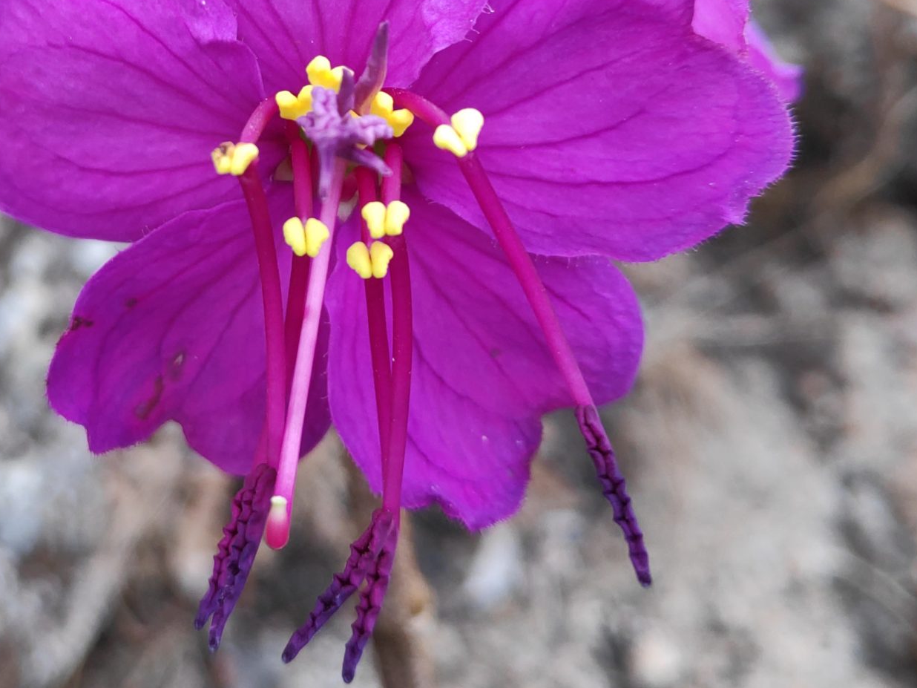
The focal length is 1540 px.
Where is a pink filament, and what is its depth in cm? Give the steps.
Location: (303, 377)
Edges: (272, 548), (337, 179)
Size in pixels = sqrt((337 - 272)^2 + (548 - 179)^2) = 375 px
Physical size ≈ 2.4 cm
Distance = focal length * physical size / size in pixels = 1540 * 2.4 / 375 = 9.9 cm
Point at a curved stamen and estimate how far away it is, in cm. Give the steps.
Location: (274, 396)
Edges: (214, 647), (274, 104)
Size in pixels = sqrt((274 - 214)^2 + (647 - 104)^2) = 546 px
Physical size ≈ 3.4 cm
Distance = focal length * physical size / size in pixels = 1540 * 3.4 / 546 = 9.6 cm
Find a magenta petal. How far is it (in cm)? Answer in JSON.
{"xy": [605, 96], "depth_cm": 10.7}
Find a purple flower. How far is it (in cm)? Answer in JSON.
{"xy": [367, 142], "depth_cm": 10.7}
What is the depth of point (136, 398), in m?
0.113
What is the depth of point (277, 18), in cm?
11.1
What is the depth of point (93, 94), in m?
0.109
